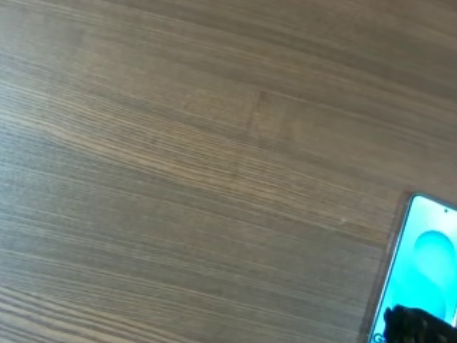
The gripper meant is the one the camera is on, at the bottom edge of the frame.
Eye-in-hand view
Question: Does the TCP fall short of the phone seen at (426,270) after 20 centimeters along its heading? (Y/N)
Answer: Y

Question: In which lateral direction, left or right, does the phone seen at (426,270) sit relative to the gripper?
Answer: Right

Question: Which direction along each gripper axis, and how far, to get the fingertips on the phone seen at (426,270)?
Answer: 21.6 centimeters to the right, 18.9 centimeters down, 25.2 centimeters forward

